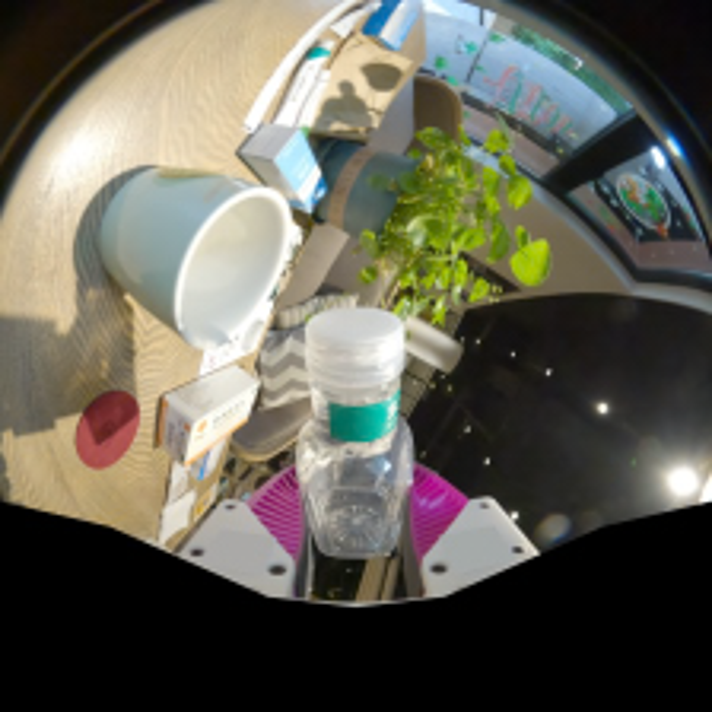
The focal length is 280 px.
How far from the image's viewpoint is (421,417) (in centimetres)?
592.7

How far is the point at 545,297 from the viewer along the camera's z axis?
321.3 cm

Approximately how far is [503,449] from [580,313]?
2028 mm

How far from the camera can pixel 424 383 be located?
6230mm

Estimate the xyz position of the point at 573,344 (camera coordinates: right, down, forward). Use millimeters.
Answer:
(2620, -124, 2578)

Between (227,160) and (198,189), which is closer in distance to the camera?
(198,189)

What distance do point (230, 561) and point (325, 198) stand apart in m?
0.34

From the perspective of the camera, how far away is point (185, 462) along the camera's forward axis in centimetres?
25.1

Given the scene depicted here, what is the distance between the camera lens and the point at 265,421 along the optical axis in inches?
47.34

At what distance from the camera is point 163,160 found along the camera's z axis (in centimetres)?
10.6

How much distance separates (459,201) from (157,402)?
0.40m

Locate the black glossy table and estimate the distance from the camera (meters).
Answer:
[573, 398], 2.328 meters

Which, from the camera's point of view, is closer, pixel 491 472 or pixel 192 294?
pixel 192 294

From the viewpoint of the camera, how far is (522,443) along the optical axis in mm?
2863

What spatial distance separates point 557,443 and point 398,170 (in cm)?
318.5

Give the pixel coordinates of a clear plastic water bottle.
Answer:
[357, 446]

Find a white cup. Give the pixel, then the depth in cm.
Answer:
(192, 249), 8.0 cm

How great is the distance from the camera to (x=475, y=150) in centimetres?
118.5

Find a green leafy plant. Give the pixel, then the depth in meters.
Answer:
[462, 208], 0.274 meters

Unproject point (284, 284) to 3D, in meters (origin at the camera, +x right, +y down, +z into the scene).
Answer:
(-0.113, -0.111, 0.418)

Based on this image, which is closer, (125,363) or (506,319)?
(125,363)
